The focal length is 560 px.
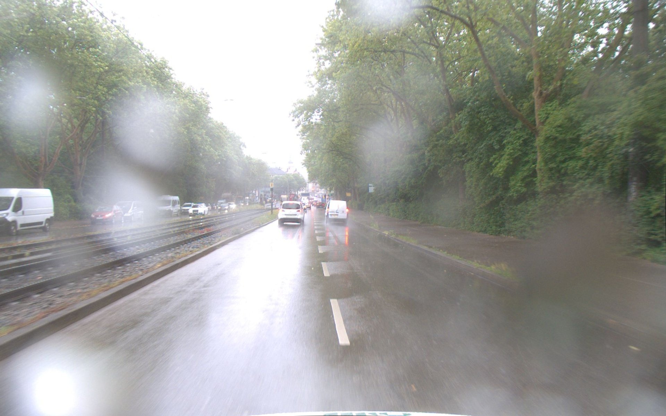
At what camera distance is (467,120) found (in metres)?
23.7

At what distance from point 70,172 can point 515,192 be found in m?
50.8

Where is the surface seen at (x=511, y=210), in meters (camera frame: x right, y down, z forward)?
(7.19, 0.24, 23.29)

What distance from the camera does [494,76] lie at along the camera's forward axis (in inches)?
787

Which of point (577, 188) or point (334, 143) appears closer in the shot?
point (577, 188)

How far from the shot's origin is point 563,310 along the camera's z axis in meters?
8.59

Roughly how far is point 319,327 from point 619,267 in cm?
827

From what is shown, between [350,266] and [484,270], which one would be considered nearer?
[484,270]

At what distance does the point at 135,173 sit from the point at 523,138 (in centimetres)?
5513

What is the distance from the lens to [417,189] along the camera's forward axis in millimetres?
39945

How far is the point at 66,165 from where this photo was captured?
60.1m

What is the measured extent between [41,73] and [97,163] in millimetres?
23543

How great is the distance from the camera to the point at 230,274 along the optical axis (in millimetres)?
12338

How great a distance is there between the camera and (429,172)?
38.2 m

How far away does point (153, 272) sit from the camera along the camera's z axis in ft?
36.8

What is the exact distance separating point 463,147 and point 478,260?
608 inches

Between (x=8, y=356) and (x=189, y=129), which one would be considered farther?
(x=189, y=129)

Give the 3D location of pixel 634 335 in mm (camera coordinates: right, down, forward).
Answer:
(3578, 1506, 6777)

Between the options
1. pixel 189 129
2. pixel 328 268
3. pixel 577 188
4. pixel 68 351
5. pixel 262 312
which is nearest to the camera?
pixel 68 351

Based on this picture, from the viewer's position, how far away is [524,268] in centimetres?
1241

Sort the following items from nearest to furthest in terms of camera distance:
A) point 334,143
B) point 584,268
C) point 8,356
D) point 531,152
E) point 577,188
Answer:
point 8,356, point 584,268, point 577,188, point 531,152, point 334,143

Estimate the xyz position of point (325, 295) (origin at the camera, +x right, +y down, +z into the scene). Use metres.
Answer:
(-0.22, 1.47, 9.51)

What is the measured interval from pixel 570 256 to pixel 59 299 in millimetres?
12172
